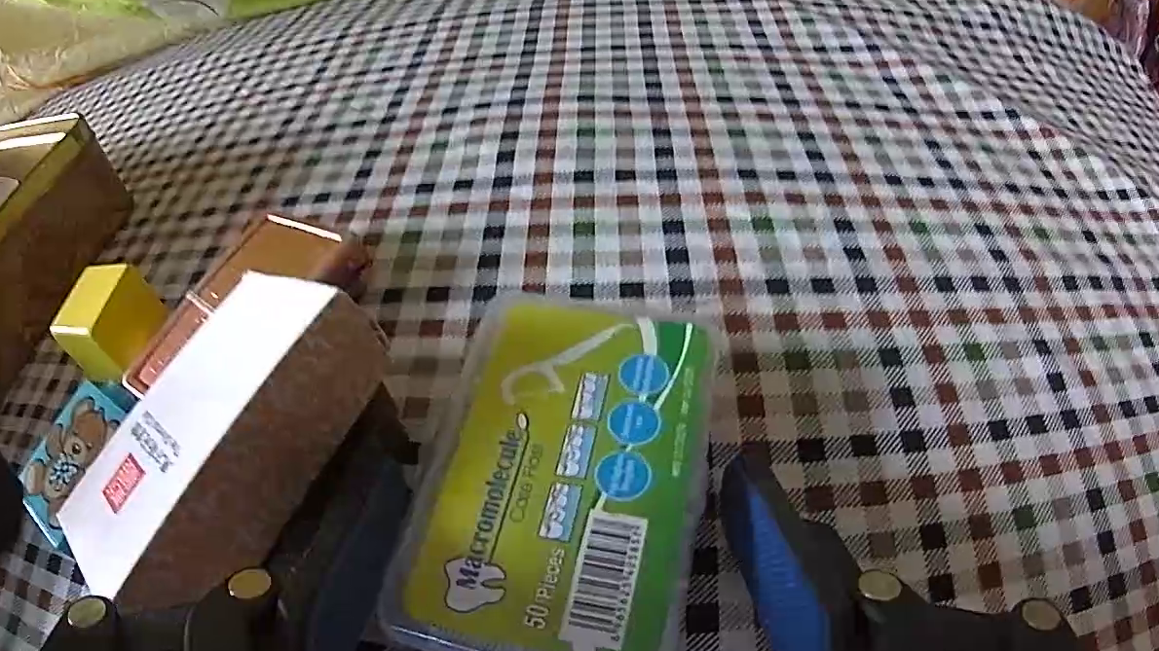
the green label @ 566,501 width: 4.5cm.
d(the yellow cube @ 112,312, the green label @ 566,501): 14.8cm.
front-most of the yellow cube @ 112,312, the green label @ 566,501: The green label.
